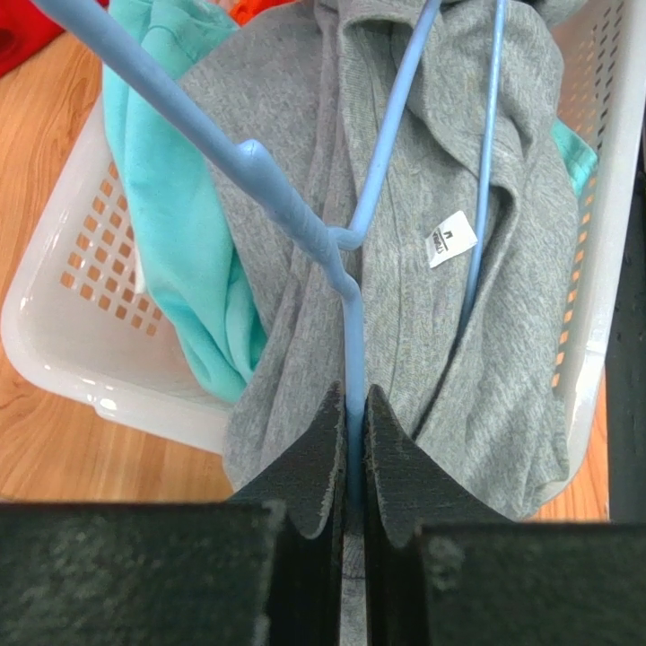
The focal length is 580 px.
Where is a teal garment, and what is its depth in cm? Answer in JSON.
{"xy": [192, 266], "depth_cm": 26.0}
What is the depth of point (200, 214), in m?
0.271
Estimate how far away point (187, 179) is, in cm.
28.7
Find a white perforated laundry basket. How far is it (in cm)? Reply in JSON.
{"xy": [88, 333], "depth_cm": 29.3}
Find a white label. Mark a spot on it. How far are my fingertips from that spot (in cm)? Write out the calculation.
Where the fingertips would meet: pixel (358, 403), depth ≈ 14.9 cm
White label: pixel (450, 240), depth ≈ 20.4 cm
Forward = object depth − fingertip depth = 20.4 − 14.9 = 5.5 cm
Right of the fingertips ≈ 3.2 cm
Down from the fingertips ≈ -5.0 cm
Straight-line distance = √(forward² + right² + down²) = √(5.5² + 3.2² + (-5.0)²) = 8.1 cm
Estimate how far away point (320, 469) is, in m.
0.092
